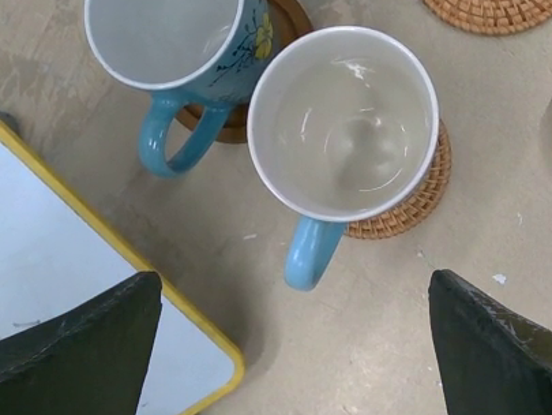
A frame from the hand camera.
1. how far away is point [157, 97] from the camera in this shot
Approx. 26.4 cm.
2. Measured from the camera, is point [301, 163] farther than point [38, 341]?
Yep.
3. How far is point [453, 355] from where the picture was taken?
Approx. 12.0 cm.
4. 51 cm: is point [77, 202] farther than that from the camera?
Nope.
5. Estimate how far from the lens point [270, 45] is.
Approx. 28.2 cm.
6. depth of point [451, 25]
Approx. 31.4 cm.
